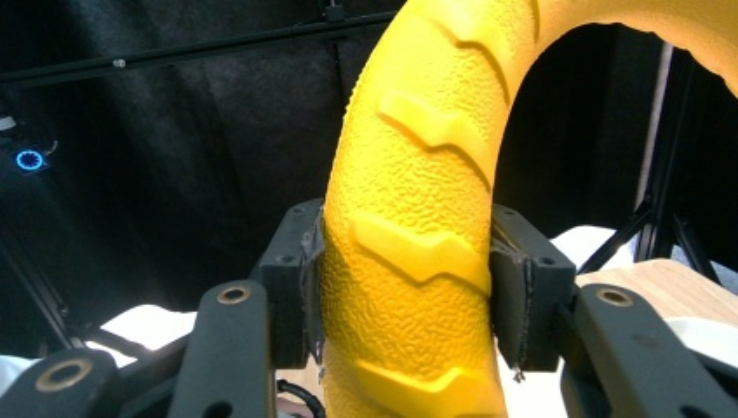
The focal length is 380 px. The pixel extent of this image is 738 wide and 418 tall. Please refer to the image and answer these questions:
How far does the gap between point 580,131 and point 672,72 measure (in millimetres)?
288

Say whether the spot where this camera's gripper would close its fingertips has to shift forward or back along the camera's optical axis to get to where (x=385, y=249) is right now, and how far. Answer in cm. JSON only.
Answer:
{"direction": "back", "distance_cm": 3.3}

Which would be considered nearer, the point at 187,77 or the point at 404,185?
the point at 404,185

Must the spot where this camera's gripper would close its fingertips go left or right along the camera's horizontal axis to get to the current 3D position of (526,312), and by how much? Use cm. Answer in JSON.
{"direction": "right", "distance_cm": 2.3}

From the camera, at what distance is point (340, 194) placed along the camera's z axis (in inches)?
3.40

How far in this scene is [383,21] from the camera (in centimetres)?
98.0

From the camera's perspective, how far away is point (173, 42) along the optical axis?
96.8cm

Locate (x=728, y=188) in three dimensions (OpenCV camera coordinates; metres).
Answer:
(1.071, -0.062, 1.113)

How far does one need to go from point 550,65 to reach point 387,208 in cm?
135.0

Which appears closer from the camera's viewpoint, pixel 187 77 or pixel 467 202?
pixel 467 202

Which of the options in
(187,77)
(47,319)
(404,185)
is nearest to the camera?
(404,185)

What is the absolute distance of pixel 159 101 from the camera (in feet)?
3.387

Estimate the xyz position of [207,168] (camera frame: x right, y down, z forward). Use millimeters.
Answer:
(-476, -125, 1127)

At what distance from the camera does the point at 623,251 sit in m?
1.398

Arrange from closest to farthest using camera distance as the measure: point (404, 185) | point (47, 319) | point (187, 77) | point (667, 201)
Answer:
point (404, 185), point (187, 77), point (47, 319), point (667, 201)

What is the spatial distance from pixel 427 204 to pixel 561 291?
0.104ft

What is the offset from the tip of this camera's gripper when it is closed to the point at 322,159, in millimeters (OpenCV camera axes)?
(-149, -167, 1078)

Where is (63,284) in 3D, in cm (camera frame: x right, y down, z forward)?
(-100.7, 24.8, 124.1)

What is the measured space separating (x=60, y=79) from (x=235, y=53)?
428 millimetres

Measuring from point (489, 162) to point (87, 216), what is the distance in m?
1.427

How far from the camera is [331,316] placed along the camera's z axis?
0.085 meters

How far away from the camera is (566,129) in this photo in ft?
4.254

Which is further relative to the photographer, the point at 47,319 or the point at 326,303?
the point at 47,319

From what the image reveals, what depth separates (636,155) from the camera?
1321 millimetres

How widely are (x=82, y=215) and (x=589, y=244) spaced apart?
67.59 inches

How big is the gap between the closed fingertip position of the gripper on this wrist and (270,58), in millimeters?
1058

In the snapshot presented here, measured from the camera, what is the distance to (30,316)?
1119 mm
